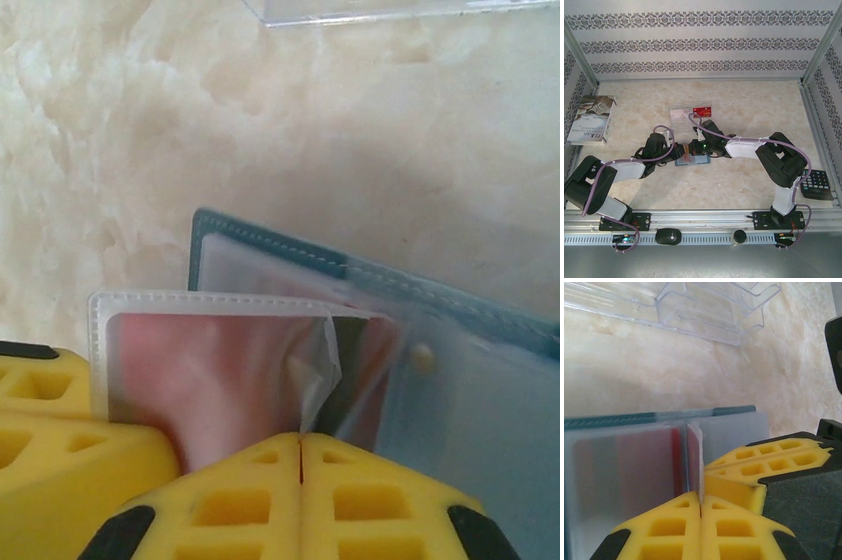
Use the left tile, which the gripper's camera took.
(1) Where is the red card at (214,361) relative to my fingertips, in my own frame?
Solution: left: 1.6 centimetres, up: 2.3 centimetres, forward: 0.1 centimetres
